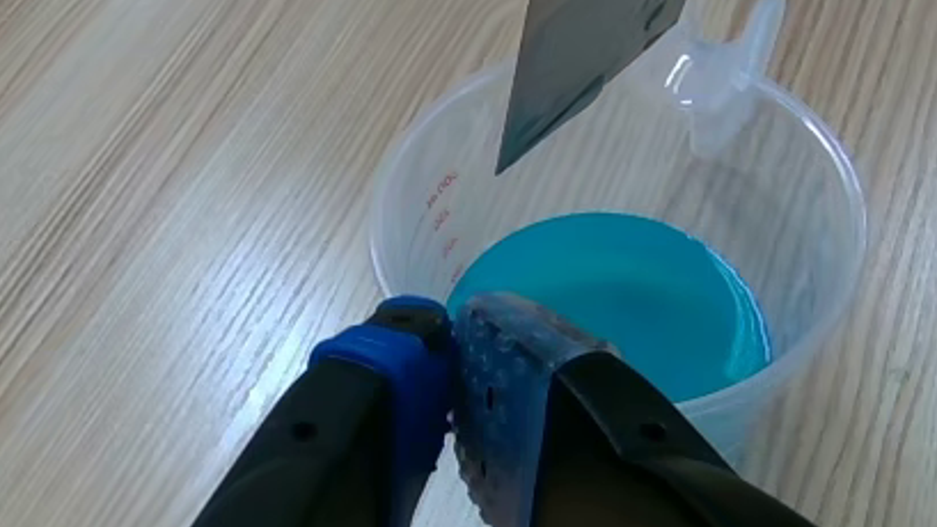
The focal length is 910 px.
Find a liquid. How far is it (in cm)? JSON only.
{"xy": [631, 278], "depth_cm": 24.0}
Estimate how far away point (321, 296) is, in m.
0.280
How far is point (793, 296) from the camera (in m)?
0.191
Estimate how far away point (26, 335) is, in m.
0.291
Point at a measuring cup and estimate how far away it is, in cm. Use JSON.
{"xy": [690, 140], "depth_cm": 20.8}
